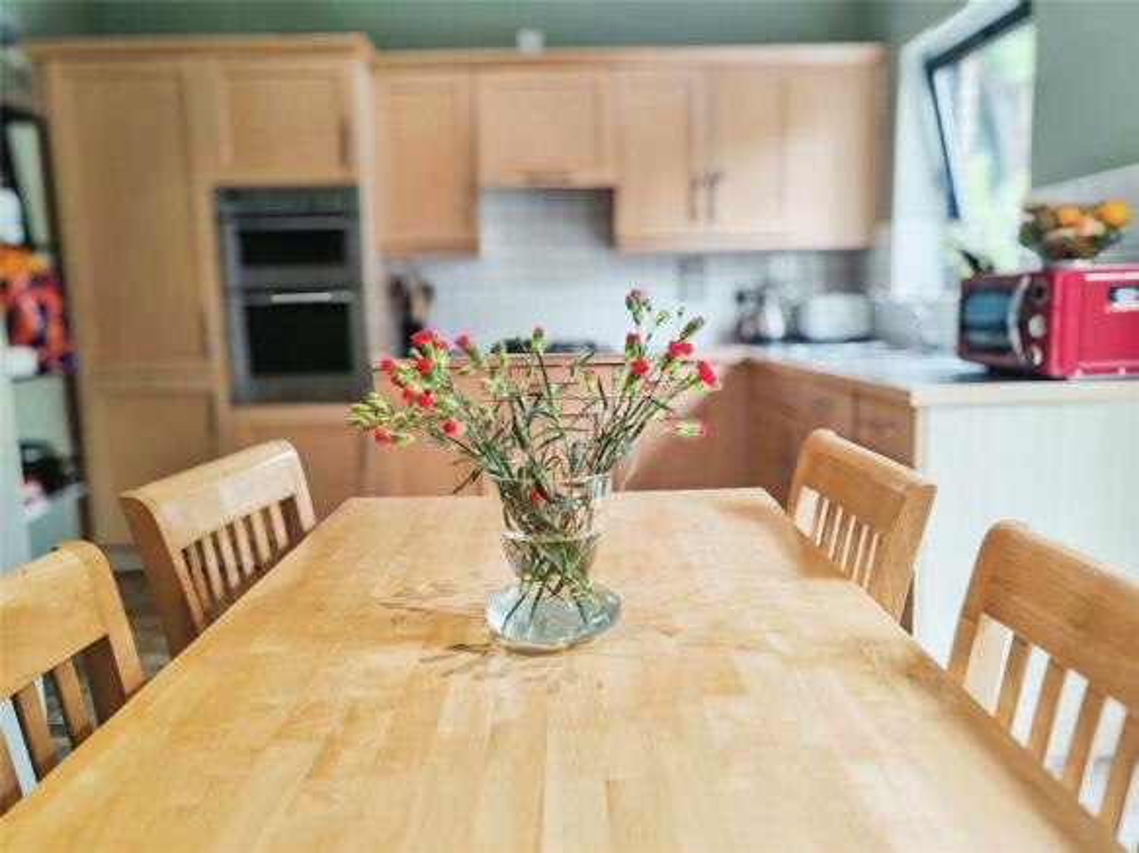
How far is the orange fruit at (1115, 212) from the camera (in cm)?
201.2
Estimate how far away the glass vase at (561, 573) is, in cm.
91.7
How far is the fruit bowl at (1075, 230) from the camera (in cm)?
203.3
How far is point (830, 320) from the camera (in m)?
3.830
